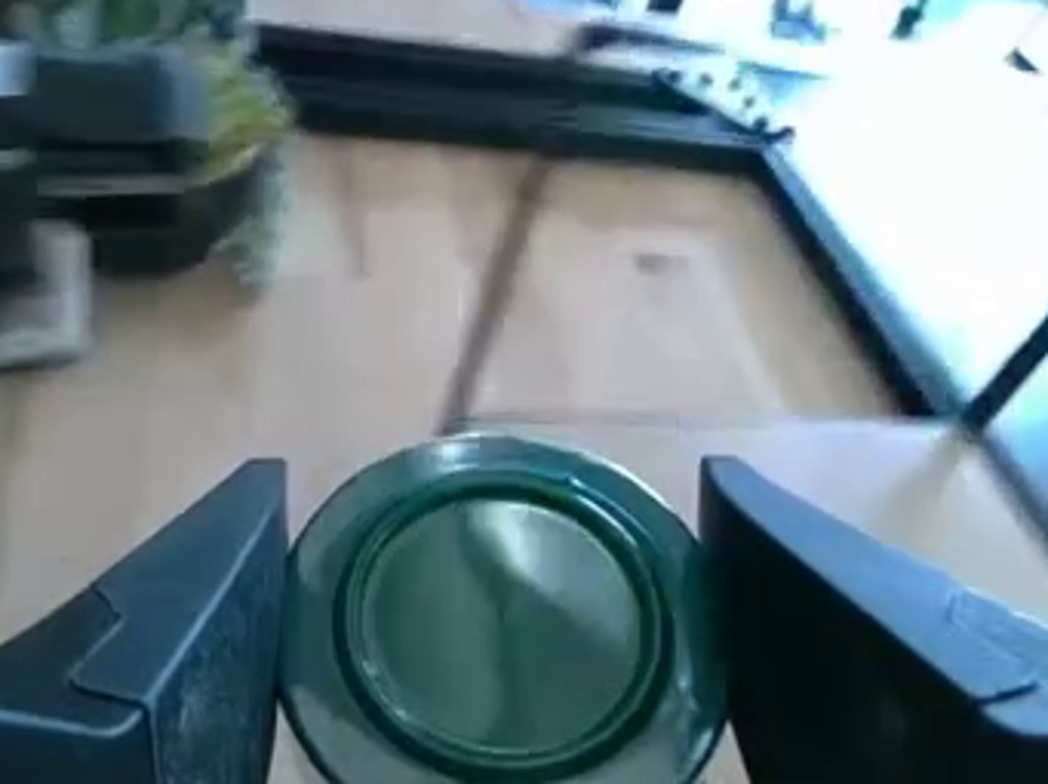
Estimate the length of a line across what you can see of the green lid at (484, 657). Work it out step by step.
Real size ~ 3.8 cm
Opposite edges: (287, 657), (717, 657)
Size in pixels = 717 - 287 = 430 px
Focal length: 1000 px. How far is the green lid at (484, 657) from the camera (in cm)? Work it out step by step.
Depth = focal length * real size / size in pixels = 1000 * 3.8 / 430 = 8.8 cm
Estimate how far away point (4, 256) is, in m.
0.174
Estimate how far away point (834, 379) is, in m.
0.445
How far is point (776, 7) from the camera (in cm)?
290.6
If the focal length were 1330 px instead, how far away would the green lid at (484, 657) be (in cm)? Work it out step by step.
Depth = focal length * real size / size in pixels = 1330 * 3.8 / 430 = 11.8 cm
